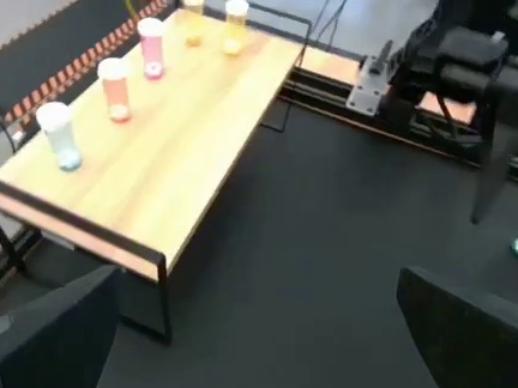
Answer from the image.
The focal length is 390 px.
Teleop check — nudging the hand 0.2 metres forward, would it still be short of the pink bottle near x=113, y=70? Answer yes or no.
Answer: Yes.
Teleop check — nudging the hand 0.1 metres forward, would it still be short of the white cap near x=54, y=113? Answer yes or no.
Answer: Yes.
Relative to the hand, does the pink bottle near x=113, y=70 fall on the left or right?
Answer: In the photo, the pink bottle near x=113, y=70 is found to the left of the gripper.
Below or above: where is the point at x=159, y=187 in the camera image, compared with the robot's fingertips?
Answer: The point at x=159, y=187 appears above the robot's fingertips in the camera image.
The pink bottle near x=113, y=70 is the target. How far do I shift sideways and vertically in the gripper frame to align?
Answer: To center the pink bottle near x=113, y=70 on the tool axis, the gripper moves 0.115 metres left and 0.063 metres up.
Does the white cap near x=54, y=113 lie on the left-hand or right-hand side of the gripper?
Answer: Compared with the jaws, the white cap near x=54, y=113 is off to the left.
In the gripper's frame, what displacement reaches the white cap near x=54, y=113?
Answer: In the end effector's own frame, reaching the white cap near x=54, y=113 takes a move of 0.154 metres left, 0.028 metres up and 0.245 metres forward.
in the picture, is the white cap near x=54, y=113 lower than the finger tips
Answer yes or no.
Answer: No.
